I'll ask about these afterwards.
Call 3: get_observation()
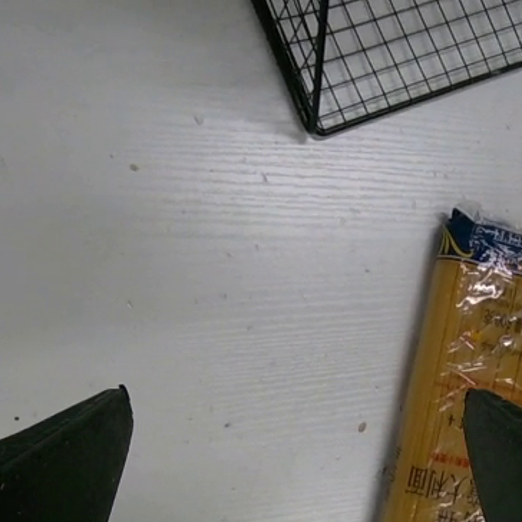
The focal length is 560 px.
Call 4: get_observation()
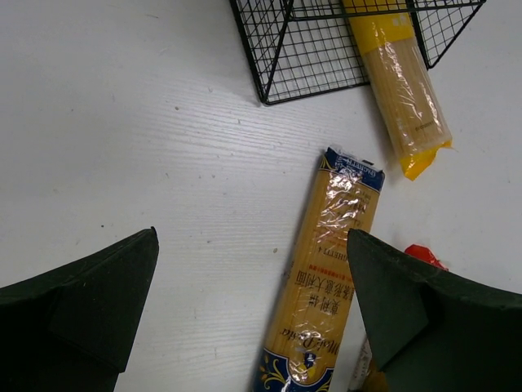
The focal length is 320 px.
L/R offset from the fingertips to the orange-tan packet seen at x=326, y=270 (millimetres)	71 to the right
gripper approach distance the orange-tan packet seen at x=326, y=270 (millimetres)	68
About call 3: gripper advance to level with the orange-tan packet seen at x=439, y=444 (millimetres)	57
